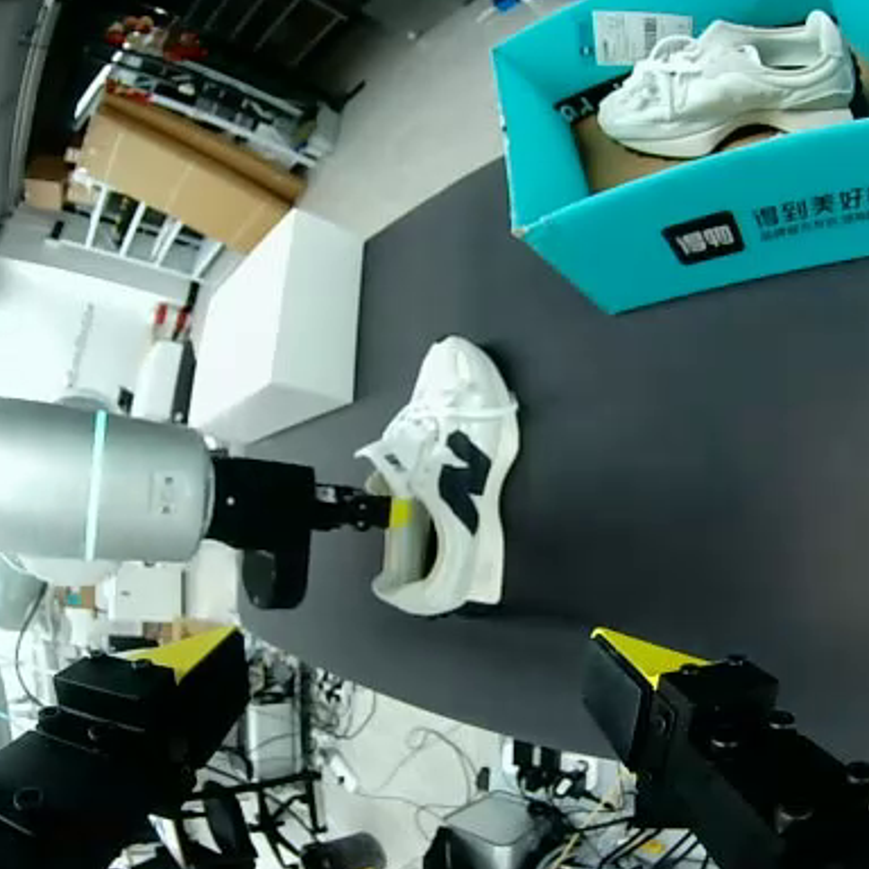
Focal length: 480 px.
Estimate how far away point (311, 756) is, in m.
1.872
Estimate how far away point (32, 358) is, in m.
3.435
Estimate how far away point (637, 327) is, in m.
0.396
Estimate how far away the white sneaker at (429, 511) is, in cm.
47.8
